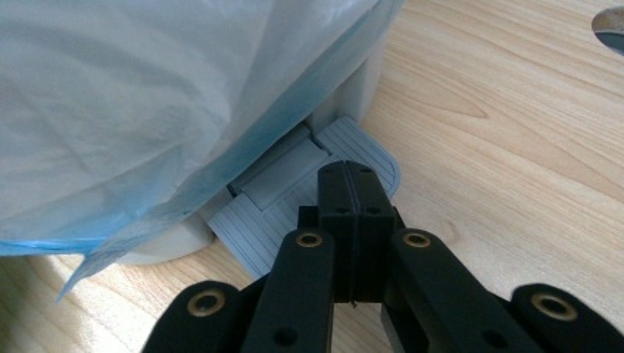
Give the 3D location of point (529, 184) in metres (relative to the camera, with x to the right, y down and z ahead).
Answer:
(0.091, 0.004, 0.132)

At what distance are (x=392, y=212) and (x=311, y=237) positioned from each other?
0.021 m

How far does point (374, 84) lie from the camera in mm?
125

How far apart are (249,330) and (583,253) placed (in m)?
0.129

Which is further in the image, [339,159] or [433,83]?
[433,83]

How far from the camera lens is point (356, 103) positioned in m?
0.113

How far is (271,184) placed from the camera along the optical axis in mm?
103

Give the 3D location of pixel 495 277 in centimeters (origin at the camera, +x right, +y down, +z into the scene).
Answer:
(6.6, 3.7, 11.5)

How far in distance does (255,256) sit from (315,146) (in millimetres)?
44

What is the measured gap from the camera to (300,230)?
76 mm

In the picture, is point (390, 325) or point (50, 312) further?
point (50, 312)

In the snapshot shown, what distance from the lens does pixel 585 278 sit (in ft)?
0.370

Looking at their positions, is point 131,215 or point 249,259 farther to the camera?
point 249,259

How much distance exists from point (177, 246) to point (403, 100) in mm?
121

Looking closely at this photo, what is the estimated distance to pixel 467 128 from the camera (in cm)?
14.8

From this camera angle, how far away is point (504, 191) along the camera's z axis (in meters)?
0.131

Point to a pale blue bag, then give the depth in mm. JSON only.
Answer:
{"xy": [147, 103], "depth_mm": 43}

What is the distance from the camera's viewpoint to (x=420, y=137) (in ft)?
0.483
